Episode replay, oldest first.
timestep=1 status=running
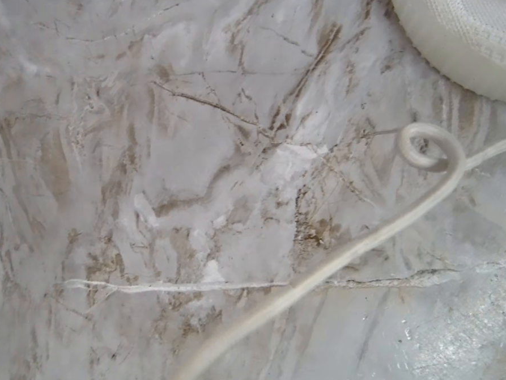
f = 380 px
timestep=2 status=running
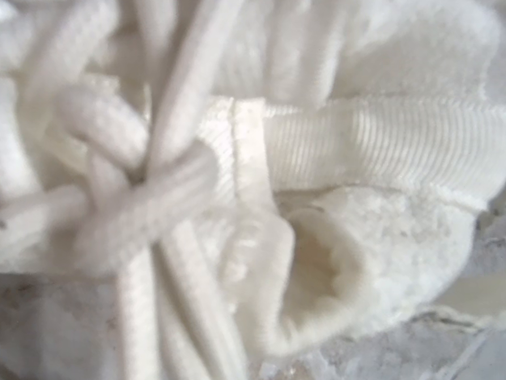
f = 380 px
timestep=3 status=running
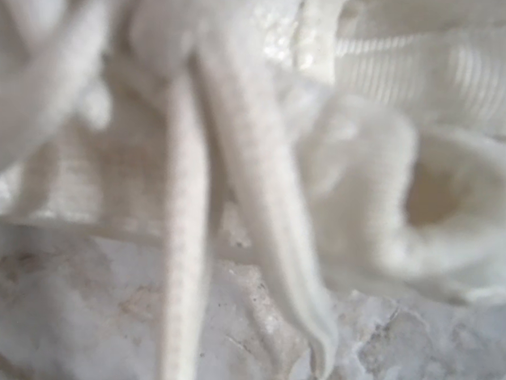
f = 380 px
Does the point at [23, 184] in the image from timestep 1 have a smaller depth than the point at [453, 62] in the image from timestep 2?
no

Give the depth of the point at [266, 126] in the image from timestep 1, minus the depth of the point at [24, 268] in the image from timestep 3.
222mm

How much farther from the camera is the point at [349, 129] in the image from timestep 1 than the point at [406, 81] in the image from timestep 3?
222mm

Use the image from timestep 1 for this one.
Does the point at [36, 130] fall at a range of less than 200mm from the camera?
no

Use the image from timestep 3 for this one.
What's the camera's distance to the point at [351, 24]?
~77mm

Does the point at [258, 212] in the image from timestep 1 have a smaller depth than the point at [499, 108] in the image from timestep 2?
no

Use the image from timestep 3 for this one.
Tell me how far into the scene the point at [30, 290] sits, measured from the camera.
~83mm

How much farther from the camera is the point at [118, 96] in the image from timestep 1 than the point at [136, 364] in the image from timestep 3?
215mm

